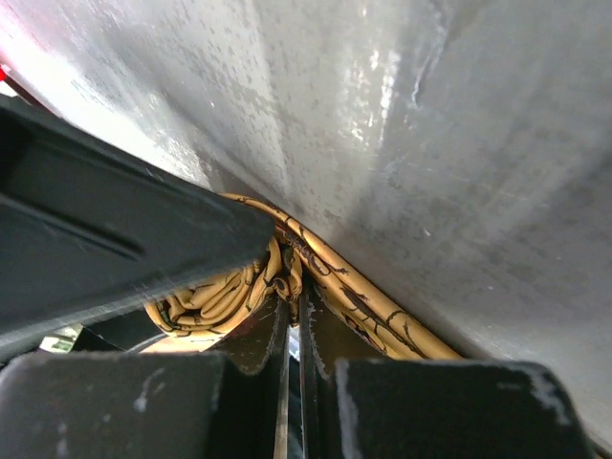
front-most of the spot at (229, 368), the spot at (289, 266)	The spot at (229, 368)
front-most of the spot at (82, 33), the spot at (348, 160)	The spot at (348, 160)
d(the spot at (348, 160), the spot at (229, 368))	4.3 cm
